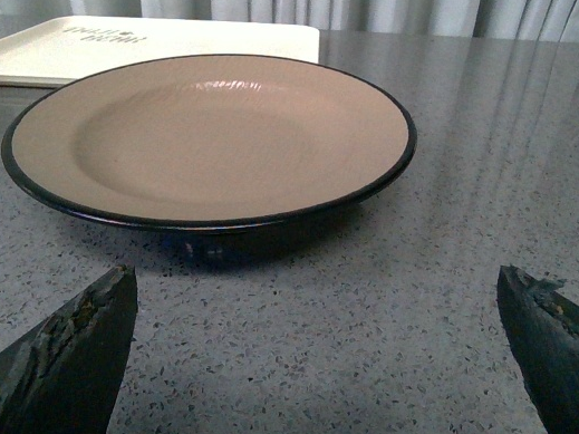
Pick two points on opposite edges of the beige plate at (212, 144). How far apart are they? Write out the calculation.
Actual span ~ 20.5 cm
Edge pixels: (3, 143), (414, 143)
Span in the image = 414 - 3 = 411 px
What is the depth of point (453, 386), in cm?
16.2
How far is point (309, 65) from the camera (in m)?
0.327
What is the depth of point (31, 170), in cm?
19.9
